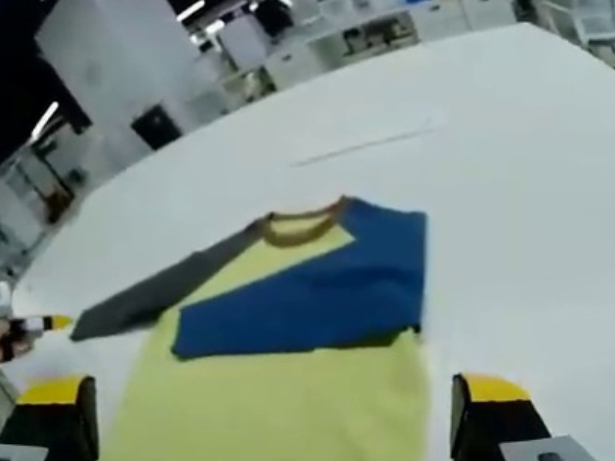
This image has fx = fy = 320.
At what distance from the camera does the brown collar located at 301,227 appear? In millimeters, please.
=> about 428mm
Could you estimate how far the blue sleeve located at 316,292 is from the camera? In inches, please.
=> about 13.2in
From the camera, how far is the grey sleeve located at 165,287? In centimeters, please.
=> about 47.3cm
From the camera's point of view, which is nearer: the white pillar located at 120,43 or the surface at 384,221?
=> the surface at 384,221
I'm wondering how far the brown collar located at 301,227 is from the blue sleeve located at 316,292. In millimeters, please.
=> about 118mm
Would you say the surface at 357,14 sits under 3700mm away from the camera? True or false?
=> true
